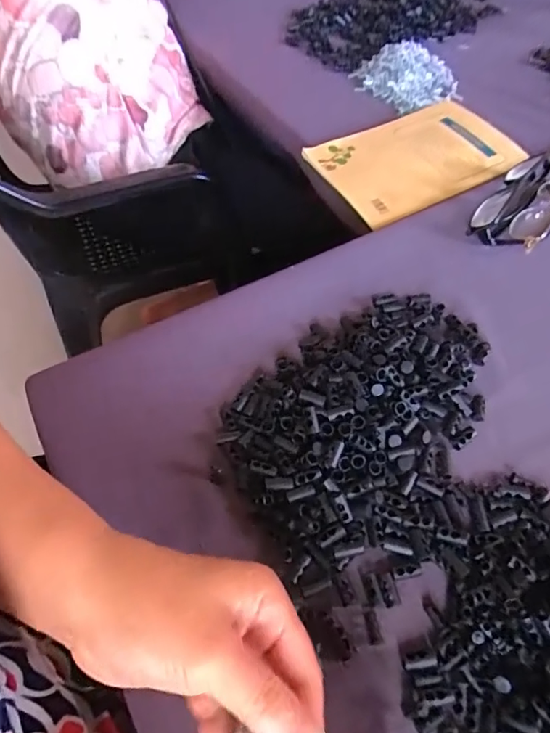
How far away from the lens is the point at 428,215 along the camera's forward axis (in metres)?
0.480

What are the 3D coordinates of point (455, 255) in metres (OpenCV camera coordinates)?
(0.163, -0.101, 0.451)

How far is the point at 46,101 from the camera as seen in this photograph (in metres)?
0.602

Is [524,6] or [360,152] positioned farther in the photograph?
[524,6]

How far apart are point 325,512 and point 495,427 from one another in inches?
5.70

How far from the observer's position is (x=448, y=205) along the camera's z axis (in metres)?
0.493

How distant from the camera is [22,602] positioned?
222 millimetres

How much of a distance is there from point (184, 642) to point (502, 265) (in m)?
0.395

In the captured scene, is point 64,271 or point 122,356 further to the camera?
point 64,271

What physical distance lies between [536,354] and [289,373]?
0.655 ft

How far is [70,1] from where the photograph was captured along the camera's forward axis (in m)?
0.562

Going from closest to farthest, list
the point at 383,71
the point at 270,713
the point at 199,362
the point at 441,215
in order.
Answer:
the point at 270,713
the point at 199,362
the point at 441,215
the point at 383,71

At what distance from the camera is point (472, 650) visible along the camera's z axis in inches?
10.81

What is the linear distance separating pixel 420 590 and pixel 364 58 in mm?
675

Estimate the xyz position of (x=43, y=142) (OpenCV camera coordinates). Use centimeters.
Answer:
(-29.3, -28.4, 63.3)

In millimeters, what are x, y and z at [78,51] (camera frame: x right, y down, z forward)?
(-230, -367, 581)

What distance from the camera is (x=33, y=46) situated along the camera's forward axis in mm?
563

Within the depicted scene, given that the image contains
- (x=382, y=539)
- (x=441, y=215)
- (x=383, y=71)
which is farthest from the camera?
(x=383, y=71)

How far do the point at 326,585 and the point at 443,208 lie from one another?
1.210 feet

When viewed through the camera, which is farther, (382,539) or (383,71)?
(383,71)

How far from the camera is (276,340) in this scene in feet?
1.307

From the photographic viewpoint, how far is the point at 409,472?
33.0cm

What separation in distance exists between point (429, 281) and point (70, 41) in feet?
1.627
